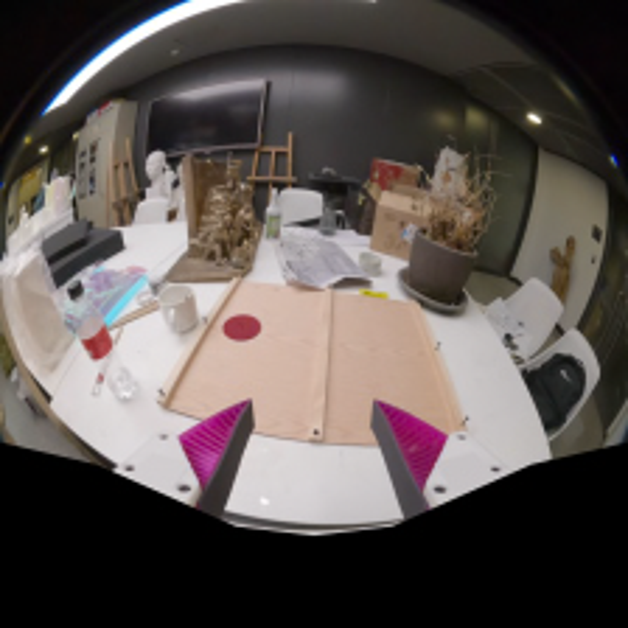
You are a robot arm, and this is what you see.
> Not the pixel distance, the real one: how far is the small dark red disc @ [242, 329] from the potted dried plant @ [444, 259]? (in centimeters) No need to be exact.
Approx. 57 cm.
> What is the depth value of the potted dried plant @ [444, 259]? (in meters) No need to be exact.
Approx. 0.62 m.
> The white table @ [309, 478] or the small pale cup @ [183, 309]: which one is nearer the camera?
The white table.
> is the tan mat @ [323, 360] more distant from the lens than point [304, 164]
No.
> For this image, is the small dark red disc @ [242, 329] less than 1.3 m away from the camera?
Yes.
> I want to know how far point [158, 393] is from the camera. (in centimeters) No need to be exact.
Approx. 35 cm.
